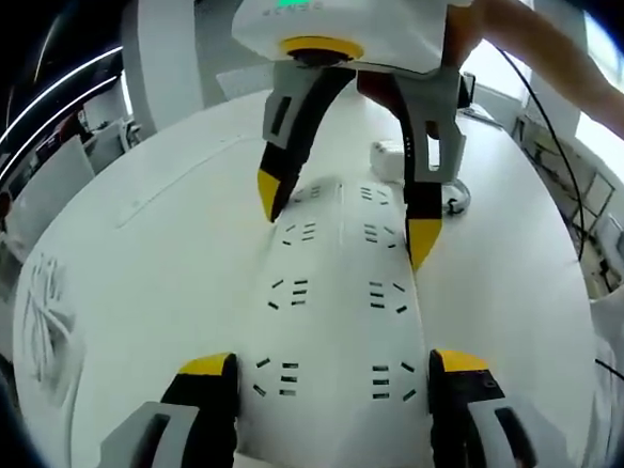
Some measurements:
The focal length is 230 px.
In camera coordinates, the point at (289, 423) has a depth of 64 mm.
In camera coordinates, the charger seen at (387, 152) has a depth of 219 mm.
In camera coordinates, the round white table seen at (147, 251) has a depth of 190 mm.
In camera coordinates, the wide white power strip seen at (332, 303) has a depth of 107 mm.
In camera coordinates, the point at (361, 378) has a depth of 75 mm.
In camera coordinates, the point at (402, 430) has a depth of 58 mm.
